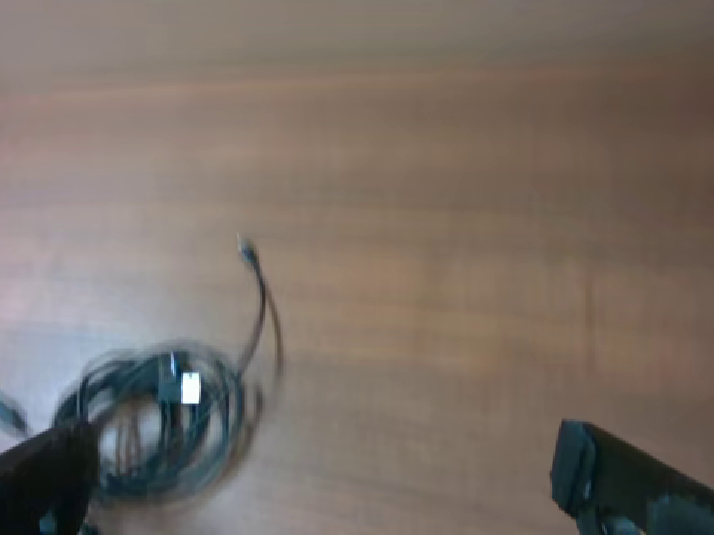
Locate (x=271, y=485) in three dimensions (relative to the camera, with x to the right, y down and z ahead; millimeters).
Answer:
(-50, 128, 281)

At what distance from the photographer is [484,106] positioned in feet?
1.644

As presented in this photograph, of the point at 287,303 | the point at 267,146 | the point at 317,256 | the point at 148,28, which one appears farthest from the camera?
the point at 148,28

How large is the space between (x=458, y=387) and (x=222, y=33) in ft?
1.655

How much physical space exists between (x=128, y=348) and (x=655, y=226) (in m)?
0.408

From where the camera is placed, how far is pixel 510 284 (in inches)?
13.93

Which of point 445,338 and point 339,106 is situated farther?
point 339,106

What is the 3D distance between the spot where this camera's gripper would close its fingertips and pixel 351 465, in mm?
206

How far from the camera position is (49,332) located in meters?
0.376

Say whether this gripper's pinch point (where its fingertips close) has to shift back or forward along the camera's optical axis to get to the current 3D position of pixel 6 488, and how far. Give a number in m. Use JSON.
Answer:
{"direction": "back", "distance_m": 0.028}

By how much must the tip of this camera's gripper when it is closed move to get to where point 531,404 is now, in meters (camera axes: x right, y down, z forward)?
(0.110, 0.048, 0.201)

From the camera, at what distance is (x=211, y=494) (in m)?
0.282

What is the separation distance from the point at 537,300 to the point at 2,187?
0.564 m

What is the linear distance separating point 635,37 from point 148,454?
0.601 metres

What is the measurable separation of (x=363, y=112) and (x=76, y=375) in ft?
1.220

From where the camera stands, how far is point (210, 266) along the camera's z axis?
0.400m

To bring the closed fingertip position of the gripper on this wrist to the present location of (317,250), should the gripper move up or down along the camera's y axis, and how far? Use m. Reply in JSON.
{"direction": "up", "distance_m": 0.049}

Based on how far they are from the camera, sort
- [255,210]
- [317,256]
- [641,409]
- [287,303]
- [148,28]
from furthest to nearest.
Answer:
[148,28]
[255,210]
[317,256]
[287,303]
[641,409]

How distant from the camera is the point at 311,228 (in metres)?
0.417

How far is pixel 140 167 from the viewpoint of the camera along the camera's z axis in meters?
0.508

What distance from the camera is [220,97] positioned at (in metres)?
0.583

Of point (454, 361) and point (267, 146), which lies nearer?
point (454, 361)

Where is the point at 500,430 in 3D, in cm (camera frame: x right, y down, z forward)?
(8.4, 9.6, 28.8)

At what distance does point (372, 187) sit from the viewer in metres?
0.440

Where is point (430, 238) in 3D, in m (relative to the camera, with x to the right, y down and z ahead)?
(0.059, -0.023, 0.392)

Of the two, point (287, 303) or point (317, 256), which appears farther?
point (317, 256)

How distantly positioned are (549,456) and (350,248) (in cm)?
20.5
